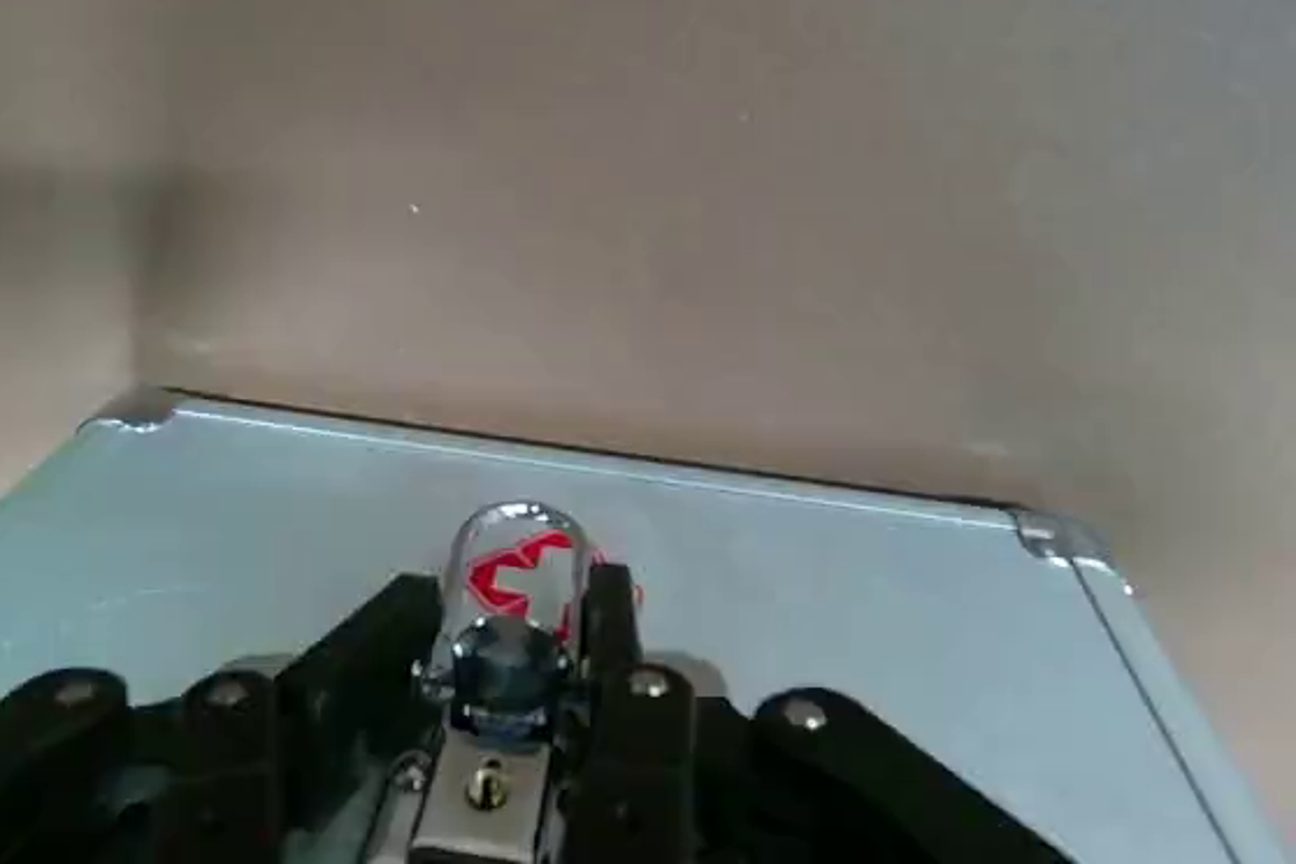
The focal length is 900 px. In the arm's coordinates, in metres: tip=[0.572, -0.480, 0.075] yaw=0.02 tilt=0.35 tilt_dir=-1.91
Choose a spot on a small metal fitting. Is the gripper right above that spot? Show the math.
Small metal fitting: pixel (505, 667)
Where the gripper would land: (509, 611)
Gap right in the picture ~ 0.004 m
Gap up in the picture ~ 0.010 m, after correcting for the viewing angle (in raw pixels, the point is below the landing spot)
Picture right, in the arm's axes = (cos(yaw), sin(yaw)) = (cos(0.02), sin(0.02)) = (1.000, 0.020)
Picture up, in the arm's axes = (-sin(yaw), cos(yaw)) = (-0.020, 1.000)
Move = gap right * picture right + gap up * picture up = 0.004 * (1.000, 0.020) + 0.010 * (-0.020, 1.000) = (0.004, 0.010) m
Goal = tip + move = (0.572, -0.480) + (0.004, 0.010) = (0.576, -0.470) m
Distance to move = sqrt(0.004**2 + 0.010**2) = 0.011 m
Lined up (within 0.02 m)? 0.011 < 0.02, so yes
